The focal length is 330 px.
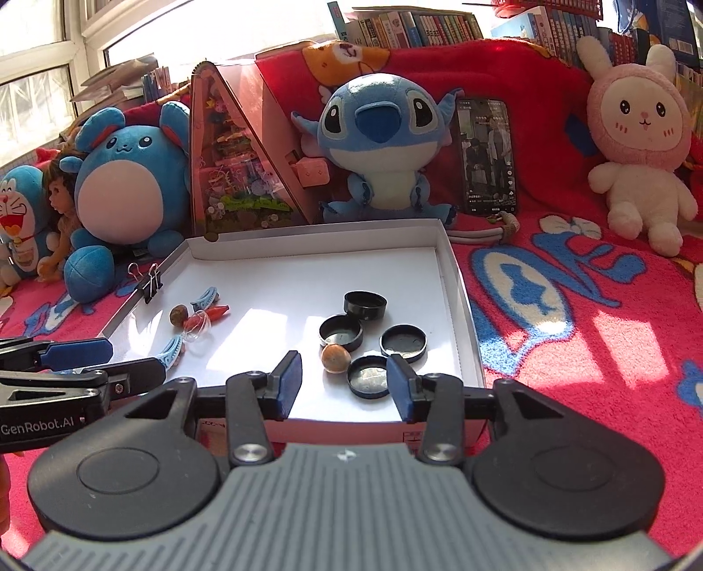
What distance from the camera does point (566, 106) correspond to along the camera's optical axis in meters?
0.350

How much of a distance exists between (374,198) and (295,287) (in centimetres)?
14.2

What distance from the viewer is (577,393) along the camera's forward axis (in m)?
0.169

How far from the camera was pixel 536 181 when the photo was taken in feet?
1.279

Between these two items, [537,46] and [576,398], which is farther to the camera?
[537,46]

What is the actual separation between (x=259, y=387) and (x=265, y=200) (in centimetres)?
34.3

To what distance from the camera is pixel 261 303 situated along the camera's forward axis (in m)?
0.298

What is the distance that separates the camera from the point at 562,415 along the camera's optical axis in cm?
6.2

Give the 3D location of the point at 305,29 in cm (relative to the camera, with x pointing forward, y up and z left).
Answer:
(53.8, 53.0, 8.9)

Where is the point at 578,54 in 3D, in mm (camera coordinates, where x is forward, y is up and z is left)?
(313, 345, -351)

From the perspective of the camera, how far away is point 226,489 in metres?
0.045

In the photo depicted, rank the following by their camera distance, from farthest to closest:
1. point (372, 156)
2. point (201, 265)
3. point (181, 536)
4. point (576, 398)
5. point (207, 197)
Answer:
point (207, 197)
point (201, 265)
point (372, 156)
point (576, 398)
point (181, 536)

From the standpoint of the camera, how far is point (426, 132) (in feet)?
1.074

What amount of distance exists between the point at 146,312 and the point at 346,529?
0.329 metres

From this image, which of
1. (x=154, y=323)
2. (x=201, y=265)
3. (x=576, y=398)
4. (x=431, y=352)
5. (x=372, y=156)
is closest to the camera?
(x=576, y=398)

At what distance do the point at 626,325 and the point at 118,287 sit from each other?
22.51 inches

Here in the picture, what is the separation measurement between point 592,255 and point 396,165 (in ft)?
0.804

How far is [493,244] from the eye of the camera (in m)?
0.338

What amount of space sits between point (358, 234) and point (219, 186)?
20.8 centimetres

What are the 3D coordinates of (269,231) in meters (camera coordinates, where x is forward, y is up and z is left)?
(0.356, 0.055, 0.088)

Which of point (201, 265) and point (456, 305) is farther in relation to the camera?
point (201, 265)

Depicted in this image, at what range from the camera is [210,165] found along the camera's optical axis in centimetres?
38.6

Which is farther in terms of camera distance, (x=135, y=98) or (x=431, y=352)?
(x=135, y=98)
